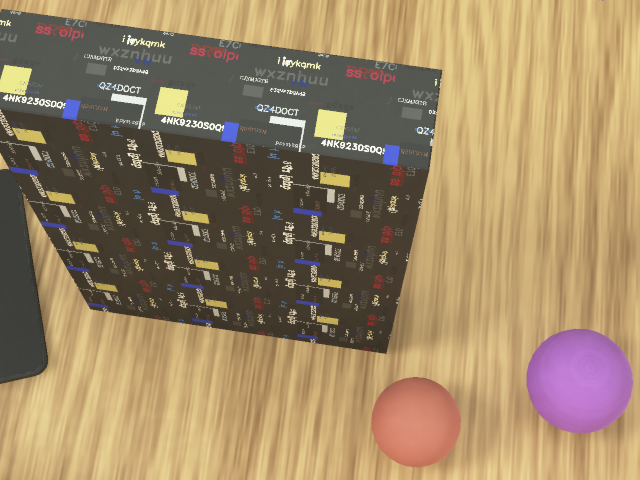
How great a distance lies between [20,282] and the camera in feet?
2.553

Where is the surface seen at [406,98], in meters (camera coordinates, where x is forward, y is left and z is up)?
(0.508, -0.039, 0.063)

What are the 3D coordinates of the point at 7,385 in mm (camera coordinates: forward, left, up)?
(760, 209, -97)

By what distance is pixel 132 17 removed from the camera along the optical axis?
0.866m

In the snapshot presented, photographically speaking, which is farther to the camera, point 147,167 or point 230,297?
point 230,297

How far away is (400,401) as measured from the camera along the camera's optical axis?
705mm

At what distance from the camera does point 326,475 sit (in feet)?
2.430

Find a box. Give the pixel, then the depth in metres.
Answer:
(219,174), 0.535 metres

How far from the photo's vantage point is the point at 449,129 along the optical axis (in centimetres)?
83.3

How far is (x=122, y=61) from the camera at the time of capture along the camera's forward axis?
0.514 meters

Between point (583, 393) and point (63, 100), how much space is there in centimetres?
37.0

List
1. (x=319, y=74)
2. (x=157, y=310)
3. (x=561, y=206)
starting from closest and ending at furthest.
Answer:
(x=319, y=74)
(x=157, y=310)
(x=561, y=206)

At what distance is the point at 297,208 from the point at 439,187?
276mm

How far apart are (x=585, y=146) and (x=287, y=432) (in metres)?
0.301

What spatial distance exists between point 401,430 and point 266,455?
10.0cm

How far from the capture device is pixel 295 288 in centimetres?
67.2

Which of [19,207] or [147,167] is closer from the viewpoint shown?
[147,167]

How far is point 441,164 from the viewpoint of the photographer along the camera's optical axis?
82.3 centimetres
